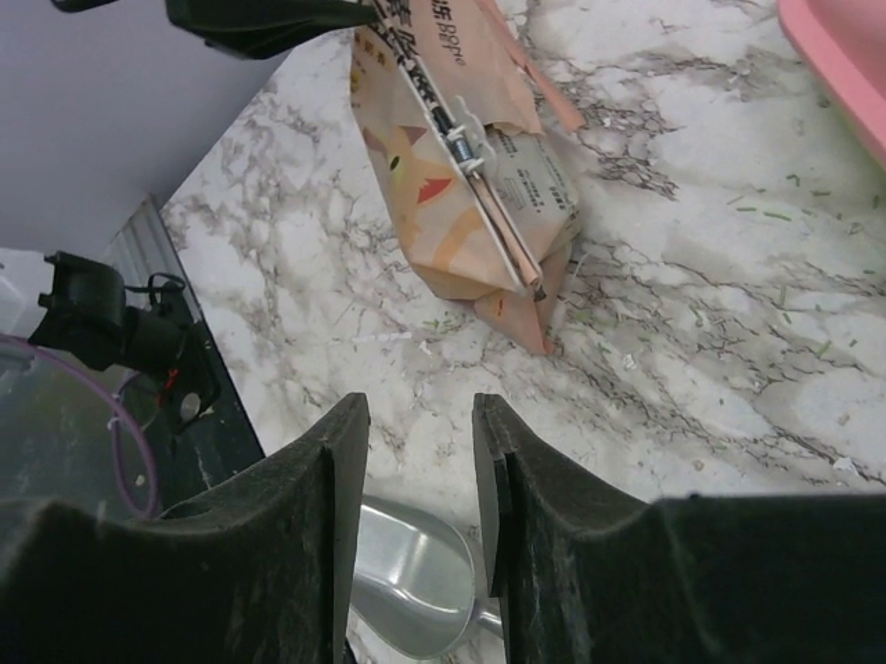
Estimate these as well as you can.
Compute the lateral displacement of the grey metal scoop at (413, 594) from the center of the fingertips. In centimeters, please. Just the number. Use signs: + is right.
-1.5
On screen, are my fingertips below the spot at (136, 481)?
Nope
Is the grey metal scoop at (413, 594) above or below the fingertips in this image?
Below
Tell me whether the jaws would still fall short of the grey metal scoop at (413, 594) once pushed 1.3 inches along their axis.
Nope
